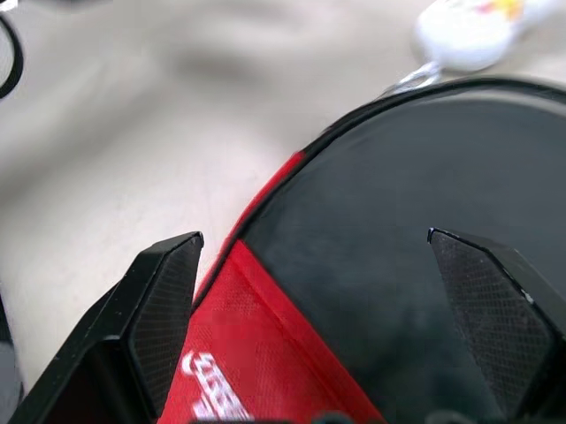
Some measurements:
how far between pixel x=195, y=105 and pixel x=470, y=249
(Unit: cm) 18.9 cm
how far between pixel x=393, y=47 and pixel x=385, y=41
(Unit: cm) 0.8 cm
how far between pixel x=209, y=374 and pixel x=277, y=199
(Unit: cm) 8.5 cm
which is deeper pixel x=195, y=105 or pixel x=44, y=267 Pixel x=195, y=105
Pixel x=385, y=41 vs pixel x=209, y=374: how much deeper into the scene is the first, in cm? 8.1 cm
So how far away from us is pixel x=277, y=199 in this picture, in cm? 17.6 cm
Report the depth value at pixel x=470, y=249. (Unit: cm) 8.4 cm
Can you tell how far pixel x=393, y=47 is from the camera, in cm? 21.4 cm
